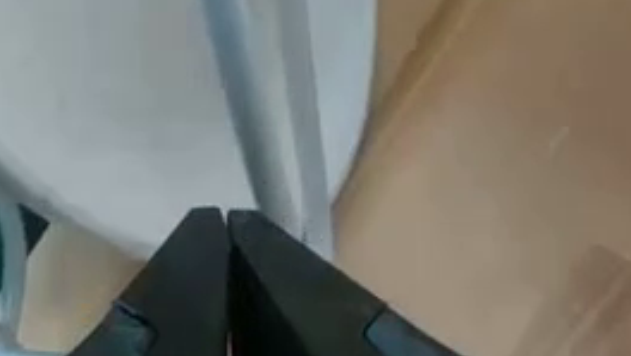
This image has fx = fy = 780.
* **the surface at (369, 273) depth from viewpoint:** 19.9 centimeters
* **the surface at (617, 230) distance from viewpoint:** 19.9 centimeters
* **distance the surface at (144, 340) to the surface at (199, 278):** 1.6 centimeters
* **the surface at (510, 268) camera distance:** 19.7 centimeters
